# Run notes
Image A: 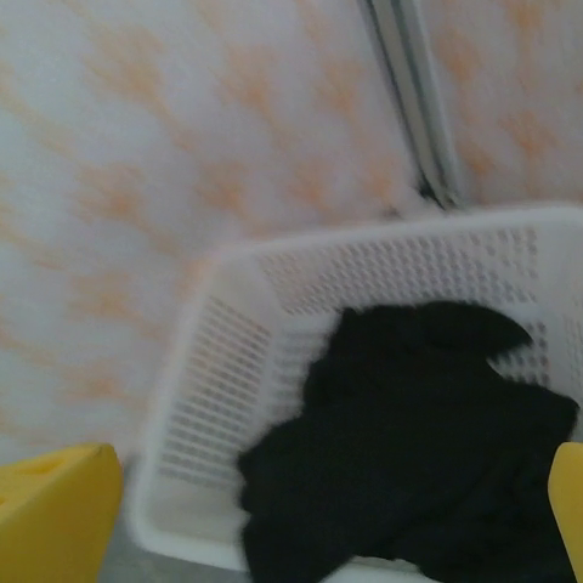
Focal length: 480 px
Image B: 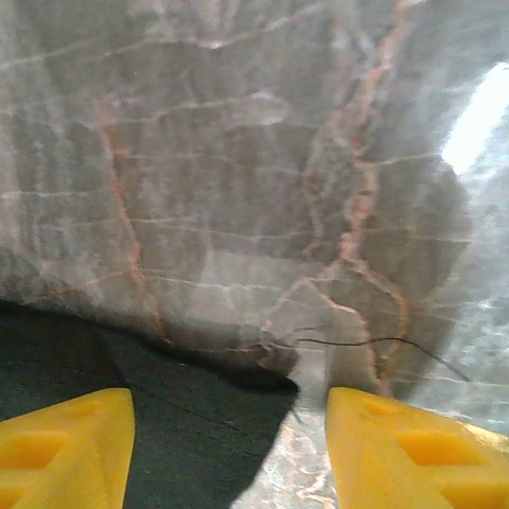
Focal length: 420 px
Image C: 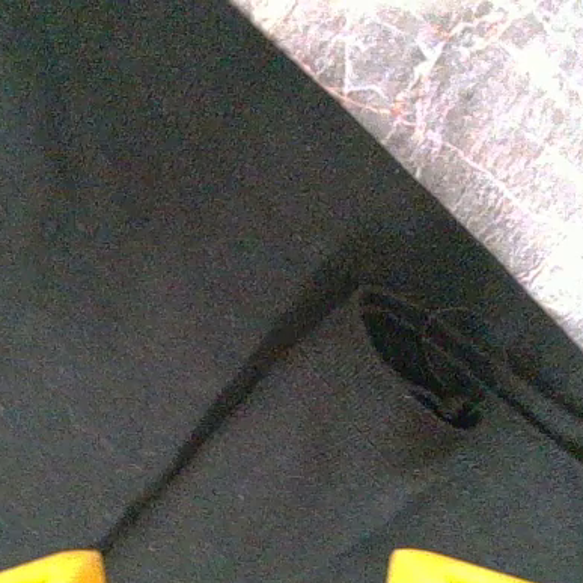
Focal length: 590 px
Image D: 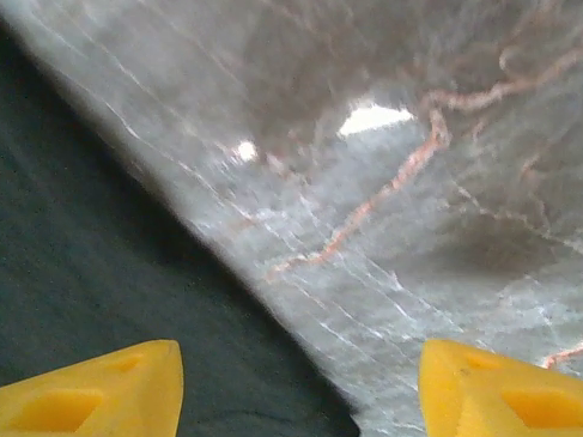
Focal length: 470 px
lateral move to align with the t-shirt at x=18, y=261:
9 cm to the left.
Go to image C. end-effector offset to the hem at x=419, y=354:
3 cm to the right, 2 cm up and 4 cm forward.
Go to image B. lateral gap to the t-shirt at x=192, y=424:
1 cm to the left.
